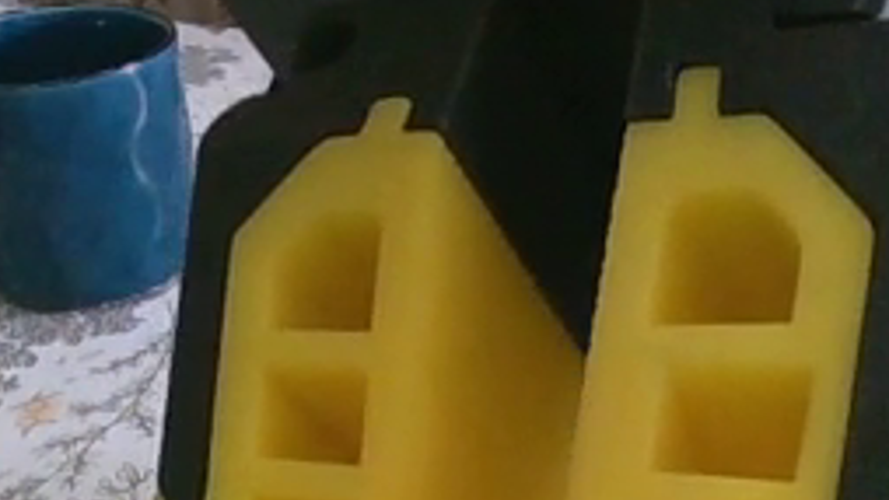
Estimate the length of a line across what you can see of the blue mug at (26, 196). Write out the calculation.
Real span: about 11.3 cm
Endpoints: (1, 11), (42, 313)
Span in the image = sqrt((42 - 1)^2 + (313 - 11)^2) = 305 px
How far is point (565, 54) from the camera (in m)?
0.125
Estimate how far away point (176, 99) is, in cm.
47.3
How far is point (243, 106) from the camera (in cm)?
12.2
